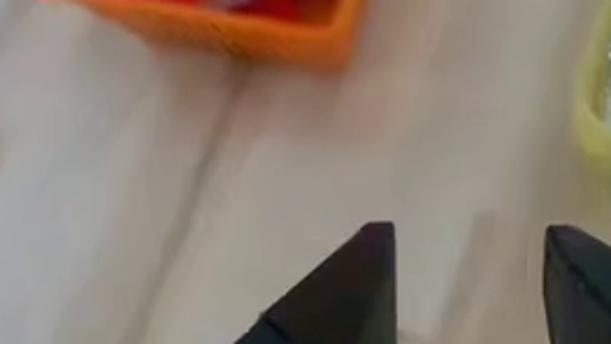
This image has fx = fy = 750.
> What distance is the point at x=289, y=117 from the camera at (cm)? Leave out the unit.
29
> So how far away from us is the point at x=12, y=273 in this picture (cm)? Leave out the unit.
30
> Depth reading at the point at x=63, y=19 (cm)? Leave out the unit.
33
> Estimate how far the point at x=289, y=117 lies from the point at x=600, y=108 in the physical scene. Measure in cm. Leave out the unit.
12
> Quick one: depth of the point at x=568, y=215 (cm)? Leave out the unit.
26
